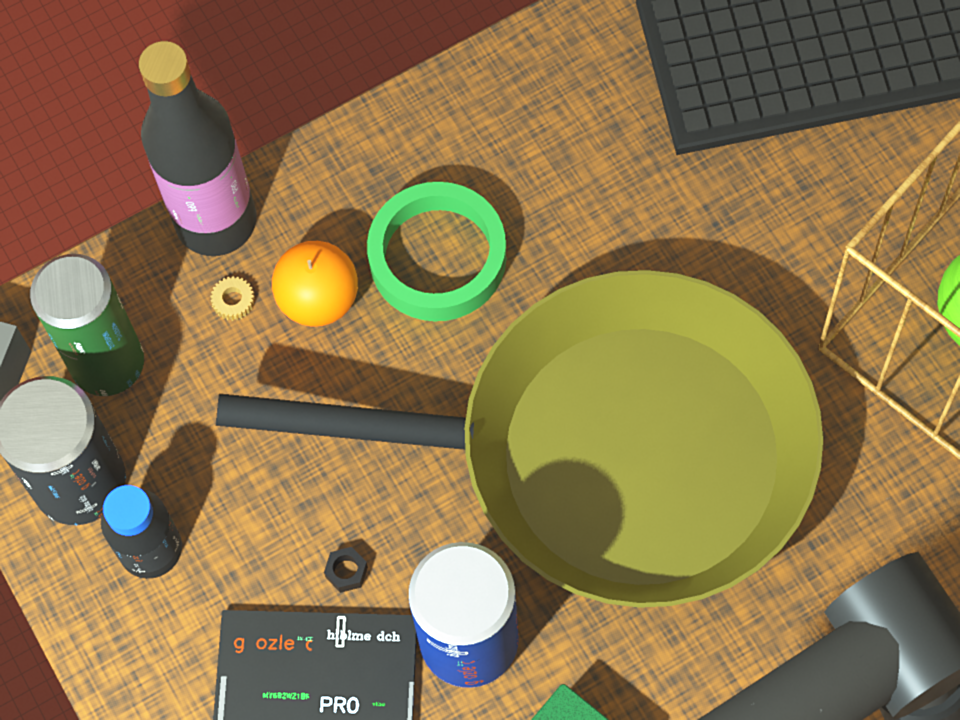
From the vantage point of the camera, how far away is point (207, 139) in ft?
4.876

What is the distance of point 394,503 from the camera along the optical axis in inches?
61.13

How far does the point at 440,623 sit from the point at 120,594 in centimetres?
26.1

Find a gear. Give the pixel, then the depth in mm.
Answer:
(232, 309), 1601 mm

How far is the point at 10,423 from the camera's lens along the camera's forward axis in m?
1.453

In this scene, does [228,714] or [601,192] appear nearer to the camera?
[228,714]

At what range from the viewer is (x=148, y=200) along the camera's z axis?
258.6 centimetres

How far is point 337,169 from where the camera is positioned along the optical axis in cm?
164.8

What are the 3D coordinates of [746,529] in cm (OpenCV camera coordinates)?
(18.1, 11.5, 153.3)

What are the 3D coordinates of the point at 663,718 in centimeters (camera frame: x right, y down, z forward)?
(12.1, 23.6, 149.1)

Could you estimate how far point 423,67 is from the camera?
1676 mm

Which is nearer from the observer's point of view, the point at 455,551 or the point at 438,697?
the point at 455,551

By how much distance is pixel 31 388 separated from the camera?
1.462 metres

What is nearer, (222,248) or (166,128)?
(166,128)

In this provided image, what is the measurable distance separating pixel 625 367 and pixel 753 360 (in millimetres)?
89

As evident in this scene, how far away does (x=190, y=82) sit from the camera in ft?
4.729

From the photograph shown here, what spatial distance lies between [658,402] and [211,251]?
0.337m

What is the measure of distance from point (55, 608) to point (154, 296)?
23.6cm
